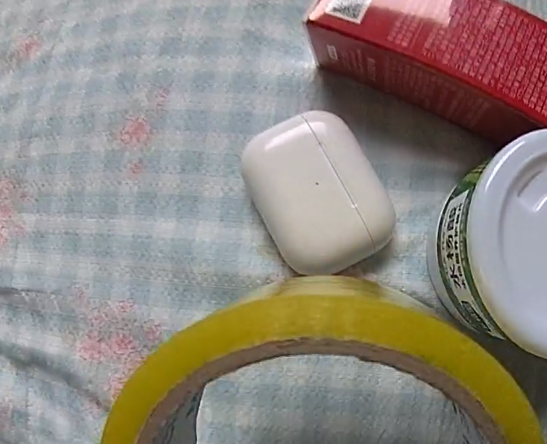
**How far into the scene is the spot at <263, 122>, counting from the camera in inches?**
Approx. 6.9in.

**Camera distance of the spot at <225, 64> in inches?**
Approx. 7.2in.

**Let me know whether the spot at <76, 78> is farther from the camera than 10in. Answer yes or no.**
No.

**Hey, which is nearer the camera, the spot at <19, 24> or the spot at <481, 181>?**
The spot at <481, 181>.

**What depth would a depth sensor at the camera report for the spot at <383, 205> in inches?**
Approx. 6.0in.

